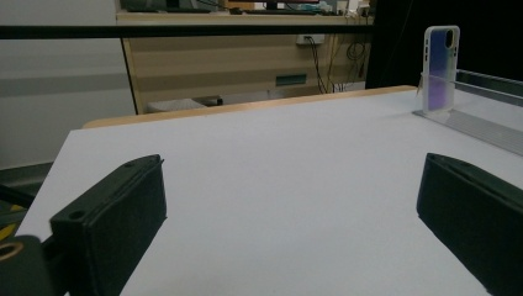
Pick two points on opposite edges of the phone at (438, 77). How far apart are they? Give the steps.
True span ≈ 14.2 cm
Opposite edges: (437, 109), (442, 26)
Apparent span = sqrt((442 - 437)^2 + (109 - 26)^2) = 83 px
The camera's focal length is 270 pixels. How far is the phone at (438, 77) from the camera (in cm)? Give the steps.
Distance from the camera = focal length * true span / apparent span = 270 * 14.2 / 83 = 46.2 cm
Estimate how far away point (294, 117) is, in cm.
46.3
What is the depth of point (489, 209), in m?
0.069
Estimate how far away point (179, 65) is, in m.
1.397
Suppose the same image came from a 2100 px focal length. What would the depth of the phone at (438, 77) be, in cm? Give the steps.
Distance from the camera = focal length * true span / apparent span = 2100 * 14.2 / 83 = 359.3 cm
